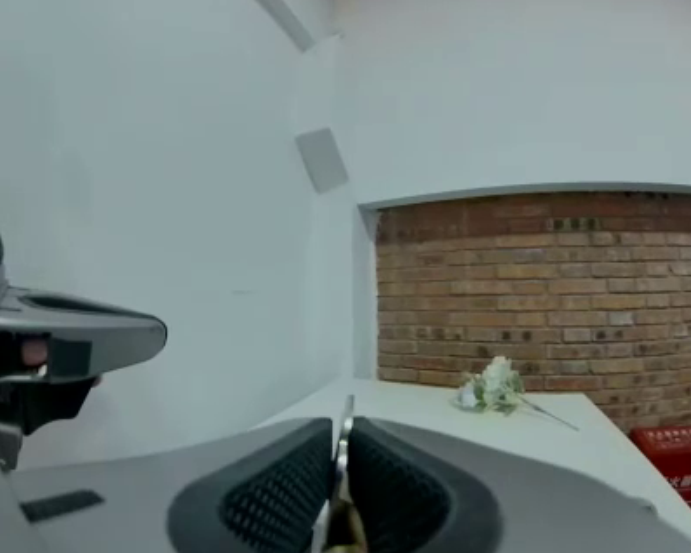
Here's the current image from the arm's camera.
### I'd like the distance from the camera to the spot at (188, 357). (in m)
0.506

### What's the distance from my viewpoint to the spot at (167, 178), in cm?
48.5

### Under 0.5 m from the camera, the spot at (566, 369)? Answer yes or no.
No

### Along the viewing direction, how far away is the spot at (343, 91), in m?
0.950

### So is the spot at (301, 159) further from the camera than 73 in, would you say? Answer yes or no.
No

